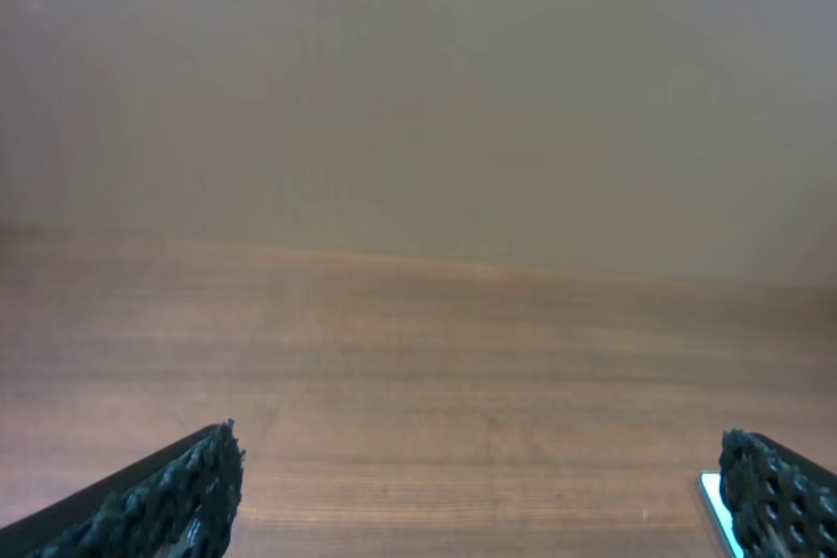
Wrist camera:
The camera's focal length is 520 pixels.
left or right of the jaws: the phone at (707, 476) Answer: right
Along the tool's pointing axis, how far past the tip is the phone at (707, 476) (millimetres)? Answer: 213
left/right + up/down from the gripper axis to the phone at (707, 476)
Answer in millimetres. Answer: 165 to the right, 240 down
